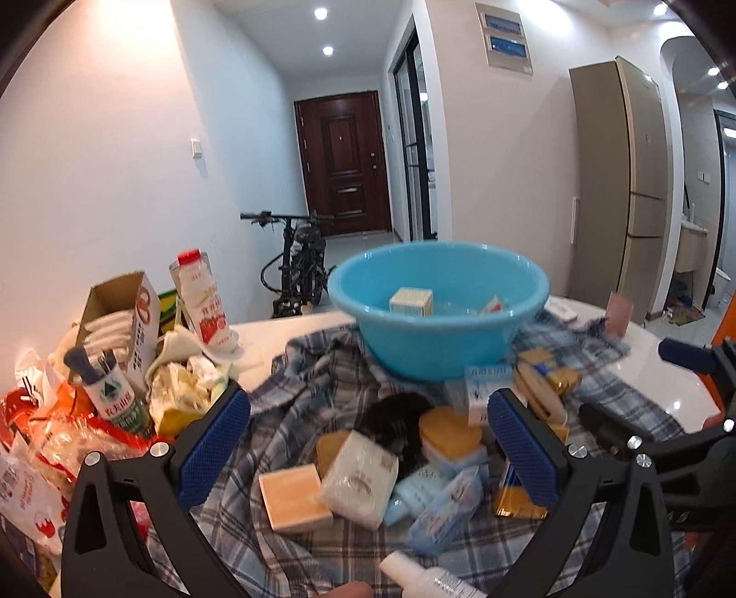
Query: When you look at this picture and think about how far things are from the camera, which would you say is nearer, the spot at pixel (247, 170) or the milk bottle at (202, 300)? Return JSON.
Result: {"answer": "milk bottle at (202, 300)"}
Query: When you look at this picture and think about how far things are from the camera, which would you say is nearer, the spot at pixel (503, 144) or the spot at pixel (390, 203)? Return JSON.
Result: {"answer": "spot at pixel (503, 144)"}
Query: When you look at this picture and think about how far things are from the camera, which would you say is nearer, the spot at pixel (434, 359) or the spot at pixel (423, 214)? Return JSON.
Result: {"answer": "spot at pixel (434, 359)"}
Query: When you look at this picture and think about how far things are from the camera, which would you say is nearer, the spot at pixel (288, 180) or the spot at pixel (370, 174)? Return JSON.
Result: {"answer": "spot at pixel (288, 180)"}
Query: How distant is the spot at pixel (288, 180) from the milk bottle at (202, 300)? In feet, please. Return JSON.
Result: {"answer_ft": 9}
